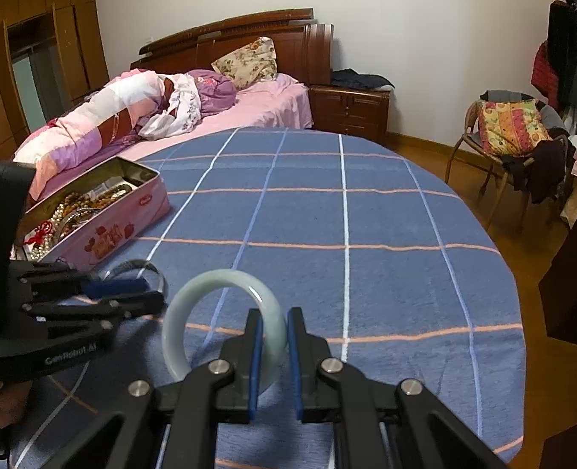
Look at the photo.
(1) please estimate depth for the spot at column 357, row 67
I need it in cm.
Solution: 163.7 cm
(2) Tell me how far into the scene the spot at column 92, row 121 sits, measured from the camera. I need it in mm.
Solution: 745 mm
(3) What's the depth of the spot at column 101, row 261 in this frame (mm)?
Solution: 223 mm
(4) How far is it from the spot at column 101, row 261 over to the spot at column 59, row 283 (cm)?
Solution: 10.2 cm
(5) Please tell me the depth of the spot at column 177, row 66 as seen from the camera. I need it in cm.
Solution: 180.1 cm
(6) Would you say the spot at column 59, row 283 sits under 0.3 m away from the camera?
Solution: Yes
